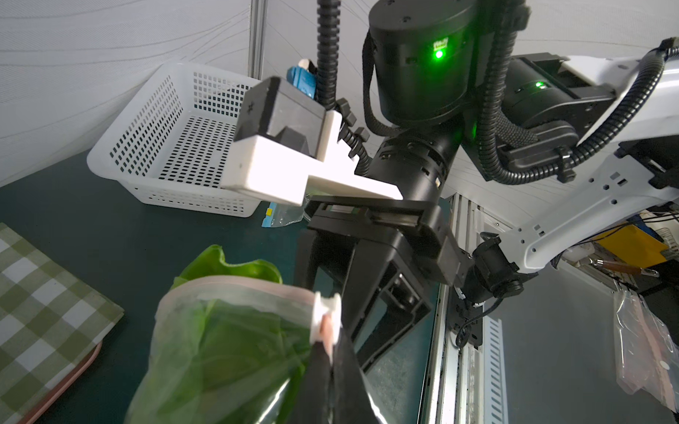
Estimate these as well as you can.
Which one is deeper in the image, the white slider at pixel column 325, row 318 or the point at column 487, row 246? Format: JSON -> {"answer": "point at column 487, row 246"}
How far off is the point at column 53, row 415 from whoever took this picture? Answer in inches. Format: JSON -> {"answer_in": 10.2}
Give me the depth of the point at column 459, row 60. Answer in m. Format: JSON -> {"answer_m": 0.129}
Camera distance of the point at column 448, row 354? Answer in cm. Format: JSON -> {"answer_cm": 44.7}
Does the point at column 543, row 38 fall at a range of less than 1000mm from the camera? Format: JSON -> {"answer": true}
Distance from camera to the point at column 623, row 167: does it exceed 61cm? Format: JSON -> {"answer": false}
